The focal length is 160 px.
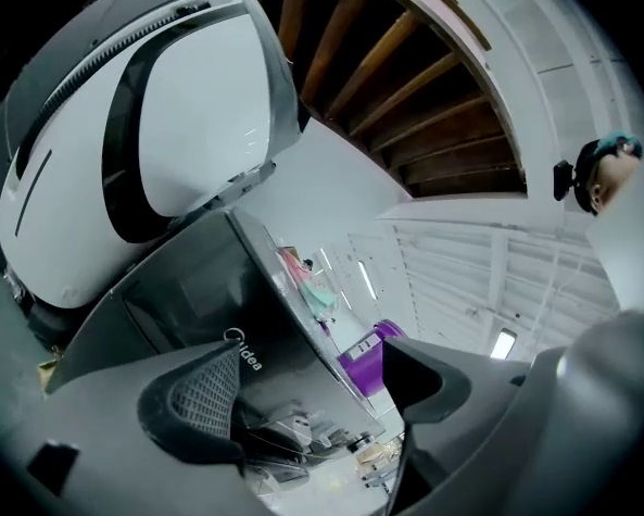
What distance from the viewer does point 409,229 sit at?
2.27 m

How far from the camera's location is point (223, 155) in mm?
262

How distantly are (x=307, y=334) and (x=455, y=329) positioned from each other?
3.20 meters

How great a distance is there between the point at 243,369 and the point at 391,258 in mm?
3206

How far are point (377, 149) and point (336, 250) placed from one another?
3.73 m

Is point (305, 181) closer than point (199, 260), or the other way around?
point (199, 260)

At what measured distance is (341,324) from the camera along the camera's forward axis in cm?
611.7

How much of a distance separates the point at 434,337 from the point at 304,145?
3.90 metres

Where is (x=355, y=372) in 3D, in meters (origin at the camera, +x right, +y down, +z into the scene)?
(0.081, 0.266, 0.336)

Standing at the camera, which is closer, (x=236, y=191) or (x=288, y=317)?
(x=288, y=317)

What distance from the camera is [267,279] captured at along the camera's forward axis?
123mm

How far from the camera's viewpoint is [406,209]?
184.0 cm

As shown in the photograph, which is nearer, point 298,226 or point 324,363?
point 324,363

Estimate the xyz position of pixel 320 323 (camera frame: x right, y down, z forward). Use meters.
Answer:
(-0.002, 0.202, 0.486)

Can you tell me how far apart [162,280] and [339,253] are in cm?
489.2

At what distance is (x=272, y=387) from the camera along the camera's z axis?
12.8 cm

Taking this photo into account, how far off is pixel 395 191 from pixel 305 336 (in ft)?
6.62

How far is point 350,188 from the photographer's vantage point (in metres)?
1.56

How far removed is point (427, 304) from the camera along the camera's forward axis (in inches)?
105.02

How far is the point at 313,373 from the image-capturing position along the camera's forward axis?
5.55 inches

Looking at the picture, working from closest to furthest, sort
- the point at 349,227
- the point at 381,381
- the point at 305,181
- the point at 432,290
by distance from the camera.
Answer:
the point at 381,381
the point at 305,181
the point at 349,227
the point at 432,290

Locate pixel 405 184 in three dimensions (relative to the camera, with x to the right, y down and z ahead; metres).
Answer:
(0.958, -0.840, 1.686)

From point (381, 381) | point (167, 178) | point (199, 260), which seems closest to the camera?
point (199, 260)
